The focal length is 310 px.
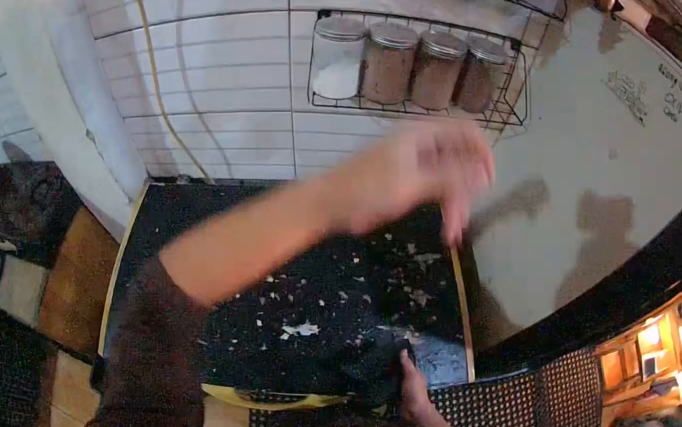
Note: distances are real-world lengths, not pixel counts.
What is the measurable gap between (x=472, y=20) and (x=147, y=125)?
86.7cm

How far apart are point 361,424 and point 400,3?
870 mm

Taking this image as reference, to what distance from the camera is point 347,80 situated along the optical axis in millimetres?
538

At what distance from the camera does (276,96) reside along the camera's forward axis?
0.680m

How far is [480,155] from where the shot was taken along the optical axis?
0.197 meters

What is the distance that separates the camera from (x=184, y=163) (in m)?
0.842

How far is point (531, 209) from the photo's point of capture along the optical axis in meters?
0.619

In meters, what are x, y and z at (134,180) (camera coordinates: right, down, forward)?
(-0.663, -0.099, 0.826)

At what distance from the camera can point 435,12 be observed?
507mm

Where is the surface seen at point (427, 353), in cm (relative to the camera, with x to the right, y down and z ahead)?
(19.5, 31.9, 62.8)

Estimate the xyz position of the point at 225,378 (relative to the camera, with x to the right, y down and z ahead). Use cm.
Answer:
(-25.0, 36.0, 56.8)

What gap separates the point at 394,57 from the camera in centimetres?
47.8

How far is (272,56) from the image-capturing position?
0.591m

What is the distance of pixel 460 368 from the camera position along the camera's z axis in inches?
24.06
